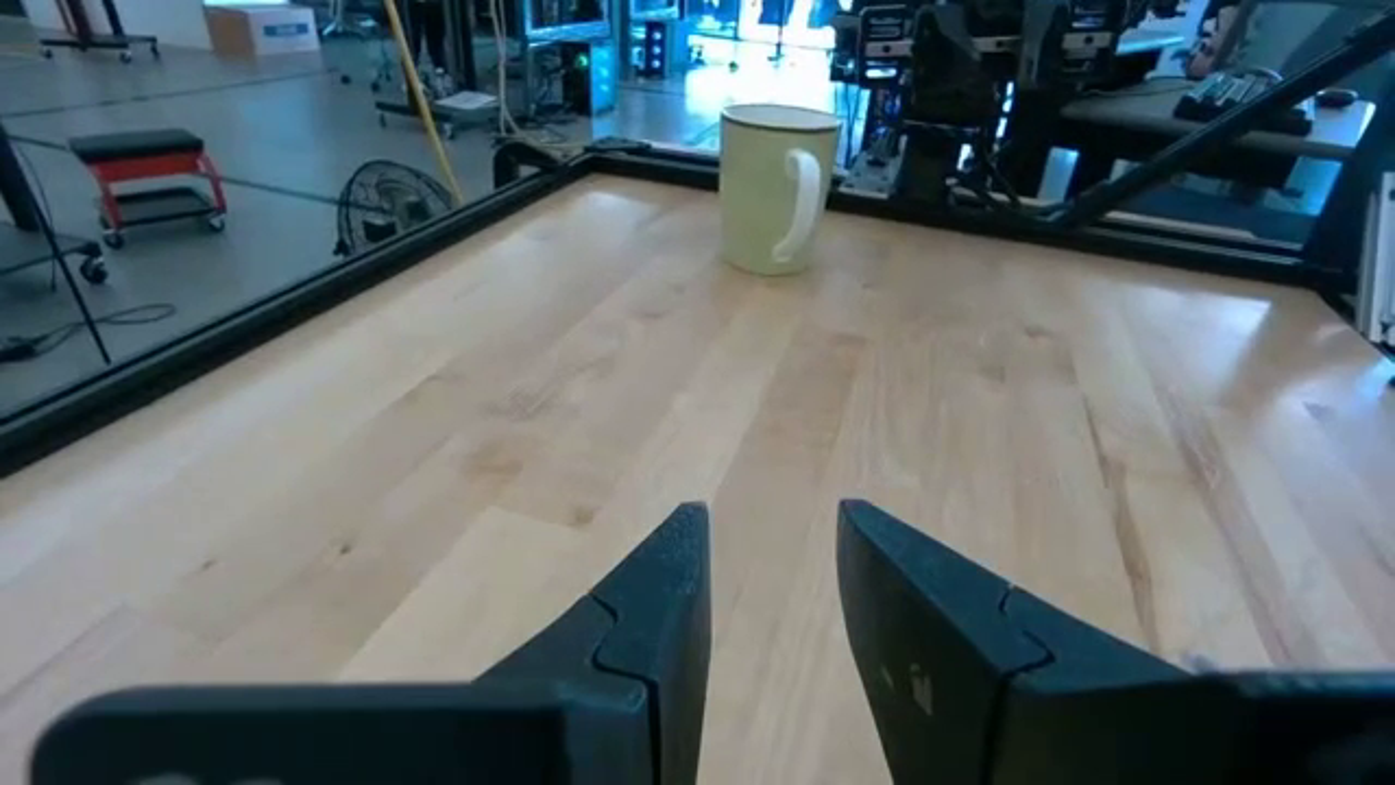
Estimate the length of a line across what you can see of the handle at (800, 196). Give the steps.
True span: about 8.2 cm
Edges: (793, 258), (806, 152)
Apparent span = sqrt((806 - 793)^2 + (258 - 152)^2) = 107 px
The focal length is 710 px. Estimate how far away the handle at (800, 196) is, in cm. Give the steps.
Distance from the camera = focal length * true span / apparent span = 710 * 8.2 / 107 = 54.4 cm
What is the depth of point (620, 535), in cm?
31.6
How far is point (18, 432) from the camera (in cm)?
32.3
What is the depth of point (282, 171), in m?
3.164
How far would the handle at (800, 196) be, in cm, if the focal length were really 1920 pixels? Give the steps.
Distance from the camera = focal length * true span / apparent span = 1920 * 8.2 / 107 = 147.1 cm
